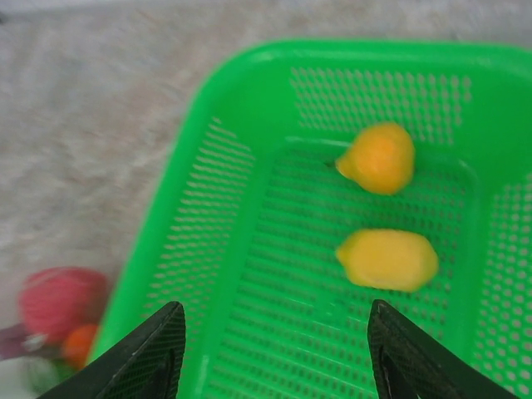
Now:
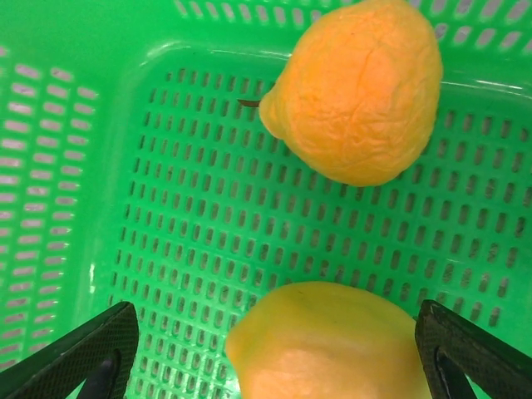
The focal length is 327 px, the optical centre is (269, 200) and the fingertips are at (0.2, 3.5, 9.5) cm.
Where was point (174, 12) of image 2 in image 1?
[296, 125]
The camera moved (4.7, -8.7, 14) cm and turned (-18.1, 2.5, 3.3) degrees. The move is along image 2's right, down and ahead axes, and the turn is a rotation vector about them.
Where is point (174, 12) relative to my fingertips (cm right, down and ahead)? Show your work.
Same point in image 1: (296, 125)
Lens distortion: small
Corrected for the turn = (296, 125) rotated by (18.1, -2.5, -3.3) degrees = (276, 3)
Disparity in x = 276 − 174 = 102 px
Pixels from centre = 276 − 269 = 7 px
Depth = (focal length × move right − pixels from centre × move ahead) / disparity = (327 × 4.7 − 7 × 14) / 102 = (1536.9 − 98) / 102 = 1438.9 / 102 = 14.1 cm
Right of the camera = (x − centre x) × depth / focal length = (174 − 269) × 14.1 / 327 = -4.1 cm
Down from the camera = (y − centre y) × depth / focal length = (12 − 200) × 14.1 / 327 = -8.1 cm
Offset = (right, down, depth) − fingertips = (-4.1, -8.1, 14.1) − (0.2, 3.5, 9.5) = (-4.3, -11.6, 4.6) cm
Between the fingers? no
